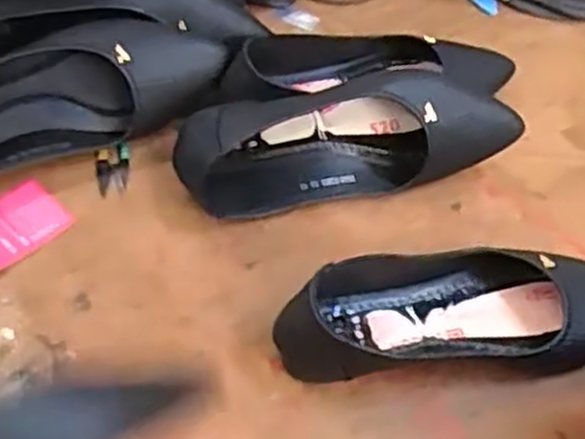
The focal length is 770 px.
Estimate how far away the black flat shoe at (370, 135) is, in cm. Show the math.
Edges: (177, 177), (510, 107)
Real size across the line of sight ≈ 26.4 cm
Size in the image = sqrt((510 - 177)^2 + (177 - 107)^2) = 340 px
Distance from the camera = focal length * real size / size in the image = 770 * 26.4 / 340 = 59.8 cm
